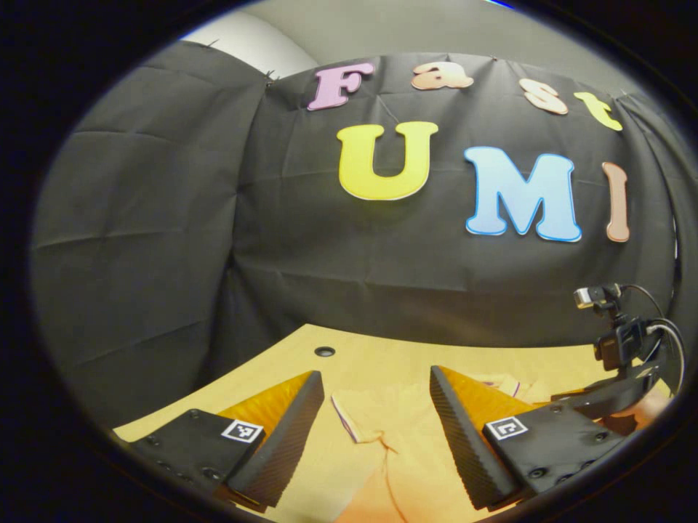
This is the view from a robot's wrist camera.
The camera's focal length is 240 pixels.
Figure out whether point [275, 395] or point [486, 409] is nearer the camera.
point [486, 409]

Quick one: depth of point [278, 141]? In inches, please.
35.3

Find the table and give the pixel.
[289, 367]

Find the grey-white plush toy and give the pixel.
not in the image

